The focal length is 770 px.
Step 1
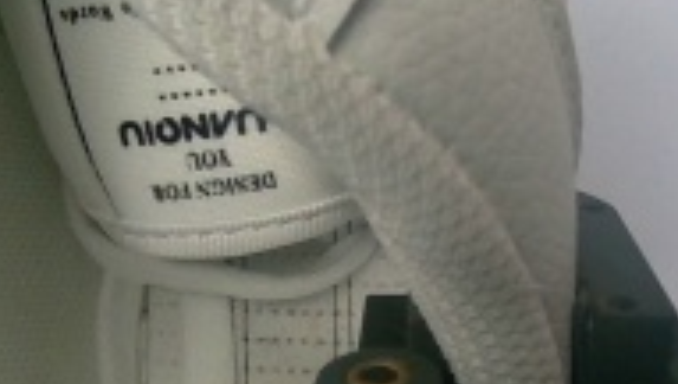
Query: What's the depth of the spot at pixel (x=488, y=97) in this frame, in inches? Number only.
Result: 2.7
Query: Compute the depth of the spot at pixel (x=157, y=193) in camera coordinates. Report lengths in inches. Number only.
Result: 5.5
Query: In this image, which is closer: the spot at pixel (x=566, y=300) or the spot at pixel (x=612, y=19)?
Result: spot at pixel (x=566, y=300)
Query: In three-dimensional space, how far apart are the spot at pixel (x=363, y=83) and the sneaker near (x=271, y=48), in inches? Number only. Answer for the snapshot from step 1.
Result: 0.3
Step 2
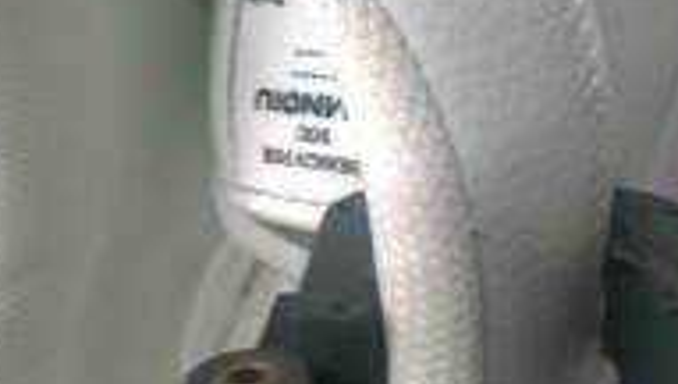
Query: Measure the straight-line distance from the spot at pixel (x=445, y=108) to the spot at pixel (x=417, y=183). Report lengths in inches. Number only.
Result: 0.3
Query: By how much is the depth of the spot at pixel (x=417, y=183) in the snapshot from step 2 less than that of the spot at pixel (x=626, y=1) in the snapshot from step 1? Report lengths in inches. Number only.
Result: 8.0
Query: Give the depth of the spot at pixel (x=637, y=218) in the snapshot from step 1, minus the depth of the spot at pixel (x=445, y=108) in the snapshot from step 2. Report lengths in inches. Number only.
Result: 7.3
